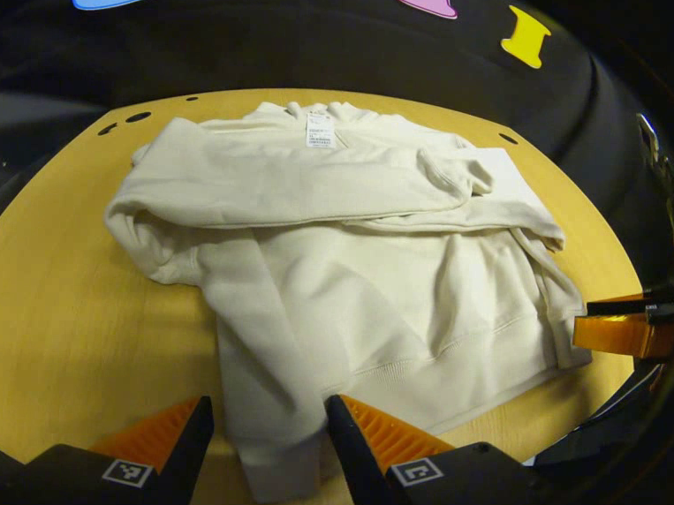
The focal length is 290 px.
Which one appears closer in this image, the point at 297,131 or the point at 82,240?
the point at 82,240

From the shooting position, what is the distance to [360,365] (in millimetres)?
152

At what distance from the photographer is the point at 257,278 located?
0.550 ft

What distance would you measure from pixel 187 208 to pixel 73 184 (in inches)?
11.63

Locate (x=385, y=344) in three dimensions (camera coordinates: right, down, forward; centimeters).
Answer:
(3.1, 6.1, 16.0)

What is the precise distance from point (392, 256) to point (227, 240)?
120 mm

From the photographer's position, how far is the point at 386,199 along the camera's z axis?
218 mm

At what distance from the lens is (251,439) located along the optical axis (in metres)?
0.11

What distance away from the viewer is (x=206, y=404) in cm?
10.9

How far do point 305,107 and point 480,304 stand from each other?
42.2cm

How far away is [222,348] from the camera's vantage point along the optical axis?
5.69 inches

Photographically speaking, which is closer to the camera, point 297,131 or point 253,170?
point 253,170

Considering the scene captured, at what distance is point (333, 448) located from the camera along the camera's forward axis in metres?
0.11

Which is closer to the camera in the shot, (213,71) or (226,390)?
(226,390)

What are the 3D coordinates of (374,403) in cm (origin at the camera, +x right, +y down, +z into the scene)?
(2.6, 9.5, 13.8)

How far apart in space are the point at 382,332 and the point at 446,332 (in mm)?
46

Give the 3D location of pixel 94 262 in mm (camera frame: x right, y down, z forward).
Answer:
(-211, 5, 182)

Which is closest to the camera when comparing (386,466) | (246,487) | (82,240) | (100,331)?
(386,466)

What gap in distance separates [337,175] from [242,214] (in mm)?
91

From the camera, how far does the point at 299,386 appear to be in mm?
128

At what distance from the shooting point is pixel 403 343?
0.16m

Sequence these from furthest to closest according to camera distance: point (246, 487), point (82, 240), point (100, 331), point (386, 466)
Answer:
1. point (82, 240)
2. point (100, 331)
3. point (246, 487)
4. point (386, 466)

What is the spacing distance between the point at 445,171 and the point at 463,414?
23.3 cm
